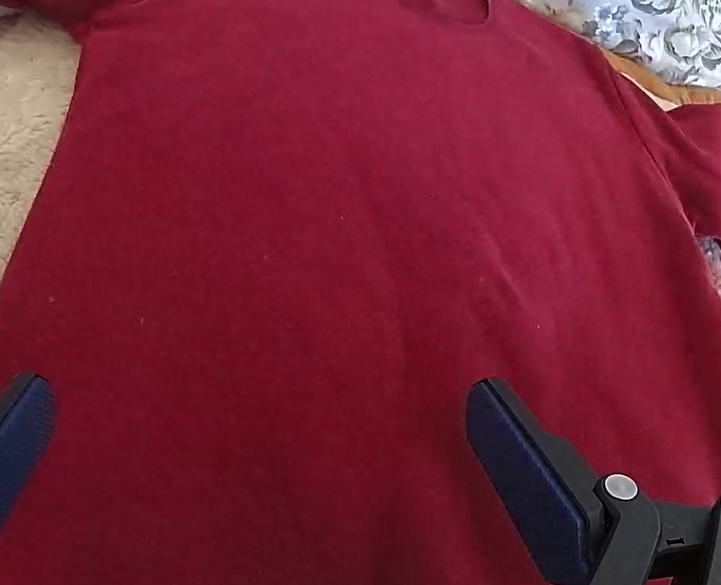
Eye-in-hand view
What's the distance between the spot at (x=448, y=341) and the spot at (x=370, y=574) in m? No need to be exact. about 0.08 m
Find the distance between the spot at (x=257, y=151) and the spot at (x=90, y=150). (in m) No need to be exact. about 0.07 m
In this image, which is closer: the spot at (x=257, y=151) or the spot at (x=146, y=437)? the spot at (x=146, y=437)
